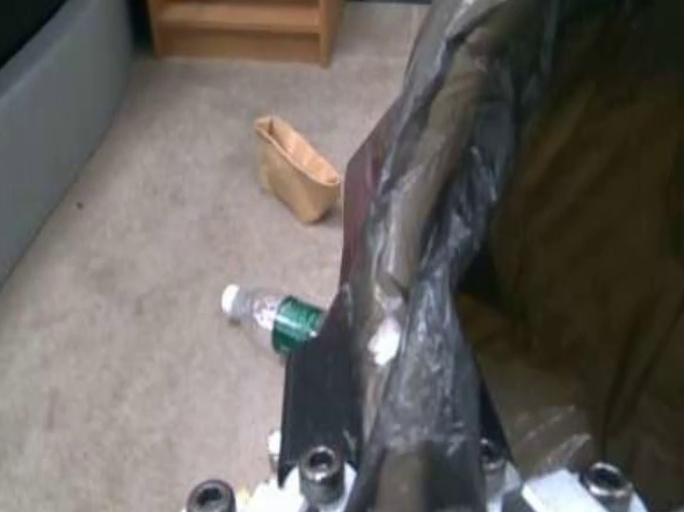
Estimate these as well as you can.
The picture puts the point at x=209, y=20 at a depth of 123 centimeters.
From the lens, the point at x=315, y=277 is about 81 centimeters away.
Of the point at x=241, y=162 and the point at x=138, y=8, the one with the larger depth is the point at x=138, y=8.
